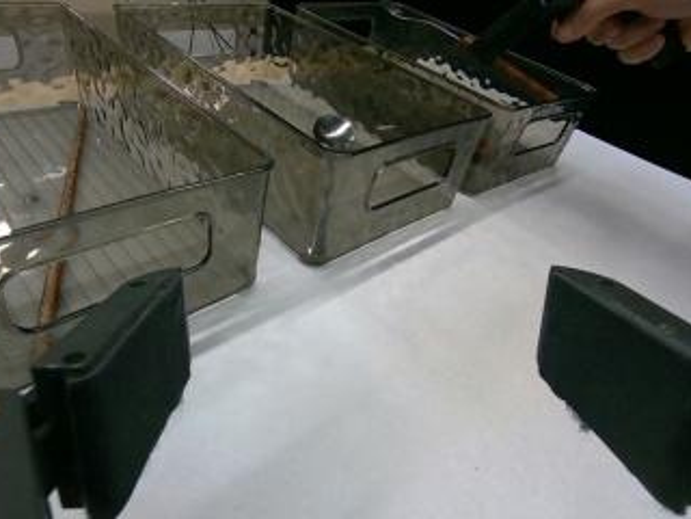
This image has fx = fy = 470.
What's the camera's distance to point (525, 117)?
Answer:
0.365 m
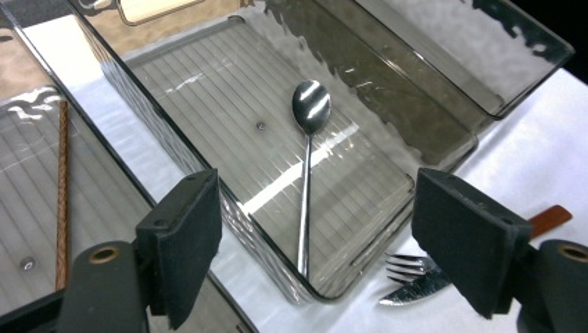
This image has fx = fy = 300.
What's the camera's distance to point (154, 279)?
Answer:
0.065 m
